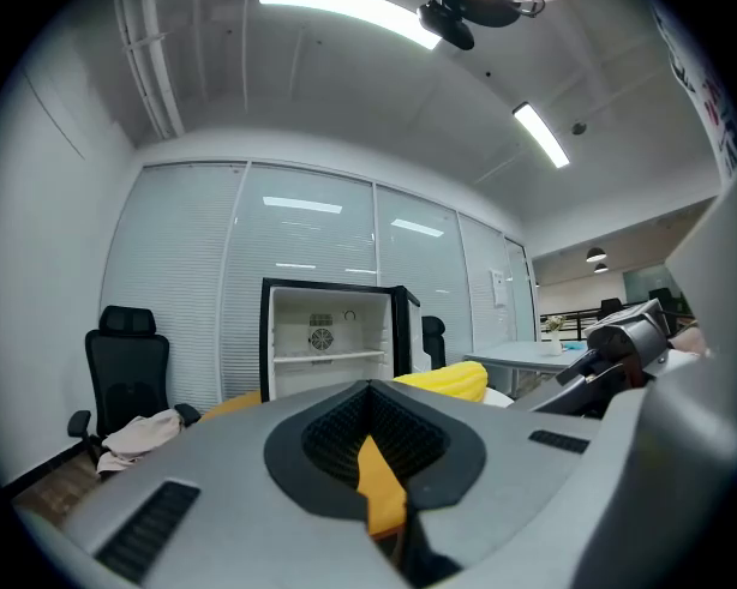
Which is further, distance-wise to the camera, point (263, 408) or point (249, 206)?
point (249, 206)

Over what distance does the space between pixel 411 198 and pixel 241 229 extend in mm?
1504

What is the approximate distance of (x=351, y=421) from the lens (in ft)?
0.279

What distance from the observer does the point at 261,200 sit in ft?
3.565

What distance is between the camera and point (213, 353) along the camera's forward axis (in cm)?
83.9

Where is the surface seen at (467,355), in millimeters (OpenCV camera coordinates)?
(950, 589, 1562)

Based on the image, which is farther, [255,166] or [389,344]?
[255,166]

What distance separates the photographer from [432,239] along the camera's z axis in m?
1.661

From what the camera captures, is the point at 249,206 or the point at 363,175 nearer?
the point at 249,206

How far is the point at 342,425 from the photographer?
0.257 feet

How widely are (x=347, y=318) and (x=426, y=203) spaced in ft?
5.289

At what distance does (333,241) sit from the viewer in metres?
1.250

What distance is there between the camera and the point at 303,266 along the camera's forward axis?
1.137 meters

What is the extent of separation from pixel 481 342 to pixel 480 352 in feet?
0.470

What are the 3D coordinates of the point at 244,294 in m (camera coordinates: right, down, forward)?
(-0.751, 0.000, 0.970)

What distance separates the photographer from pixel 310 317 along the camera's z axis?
0.659 metres

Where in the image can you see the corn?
[447,379]

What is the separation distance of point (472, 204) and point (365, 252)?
1.869m
